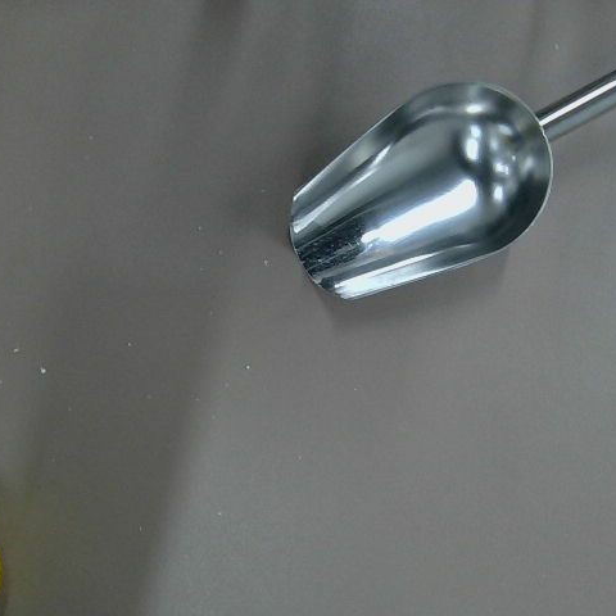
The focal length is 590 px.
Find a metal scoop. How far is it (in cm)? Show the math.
Location: (430, 191)
Endpoints: (447, 84), (540, 210)
Apparent span = √((540 − 447)² + (210 − 84)²) = 157 px
Physical span ≈ 8.7 cm
Distance = focal length × physical span / apparent span = 590 × 8.7 / 157 = 32.7 cm
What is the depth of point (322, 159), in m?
0.360
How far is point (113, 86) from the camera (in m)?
0.353
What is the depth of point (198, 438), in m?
0.351
